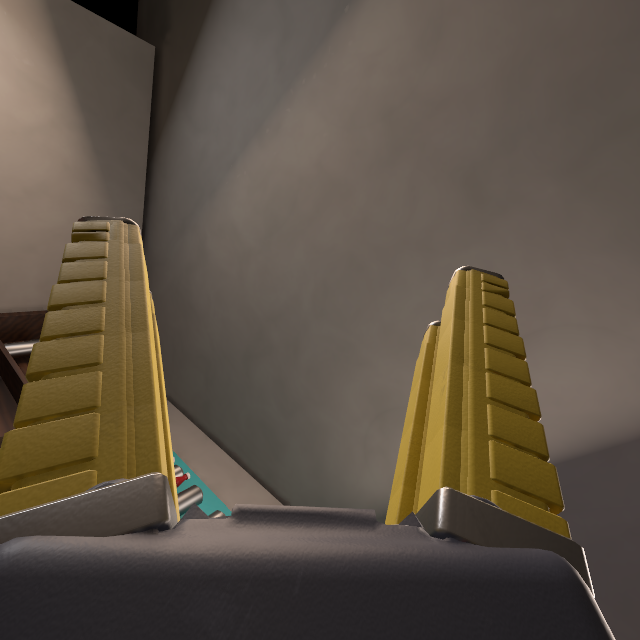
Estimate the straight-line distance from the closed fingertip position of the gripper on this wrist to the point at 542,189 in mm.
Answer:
1440

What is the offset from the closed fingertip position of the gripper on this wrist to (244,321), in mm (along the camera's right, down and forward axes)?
(-506, 24, 2151)

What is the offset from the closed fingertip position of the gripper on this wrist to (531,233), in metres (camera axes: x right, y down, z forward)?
(0.803, -0.311, 1.121)

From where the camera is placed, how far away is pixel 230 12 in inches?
81.86

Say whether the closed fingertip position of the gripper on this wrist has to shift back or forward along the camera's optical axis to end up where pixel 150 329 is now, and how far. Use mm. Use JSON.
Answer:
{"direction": "back", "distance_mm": 60}

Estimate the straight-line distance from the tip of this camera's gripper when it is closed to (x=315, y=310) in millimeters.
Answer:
1775

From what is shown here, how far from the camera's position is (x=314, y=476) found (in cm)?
205.7

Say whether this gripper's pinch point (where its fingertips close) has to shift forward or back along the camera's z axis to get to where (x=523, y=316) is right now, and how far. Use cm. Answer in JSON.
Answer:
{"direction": "forward", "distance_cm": 116.5}

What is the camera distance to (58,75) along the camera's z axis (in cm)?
219.0

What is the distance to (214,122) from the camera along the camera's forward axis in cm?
227.2

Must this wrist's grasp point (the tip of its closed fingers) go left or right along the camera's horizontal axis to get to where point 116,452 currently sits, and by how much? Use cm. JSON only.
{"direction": "left", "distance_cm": 2.7}

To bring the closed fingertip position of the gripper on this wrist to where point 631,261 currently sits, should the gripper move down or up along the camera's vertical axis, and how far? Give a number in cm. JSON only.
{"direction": "up", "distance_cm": 17.9}

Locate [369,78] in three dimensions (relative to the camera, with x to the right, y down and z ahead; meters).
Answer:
(0.233, -1.136, 1.586)

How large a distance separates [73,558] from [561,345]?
59.83 inches

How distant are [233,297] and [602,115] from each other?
2.03m

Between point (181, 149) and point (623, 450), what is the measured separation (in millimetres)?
3033

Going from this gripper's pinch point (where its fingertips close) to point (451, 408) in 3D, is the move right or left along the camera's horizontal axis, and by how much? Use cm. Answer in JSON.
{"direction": "right", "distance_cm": 3.9}

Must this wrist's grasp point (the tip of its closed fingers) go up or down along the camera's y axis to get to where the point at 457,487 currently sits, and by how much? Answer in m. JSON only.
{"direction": "down", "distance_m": 0.046}

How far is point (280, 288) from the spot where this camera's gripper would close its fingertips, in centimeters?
194.2

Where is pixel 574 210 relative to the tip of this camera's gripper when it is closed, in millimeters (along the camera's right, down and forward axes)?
(903, -371, 1039)
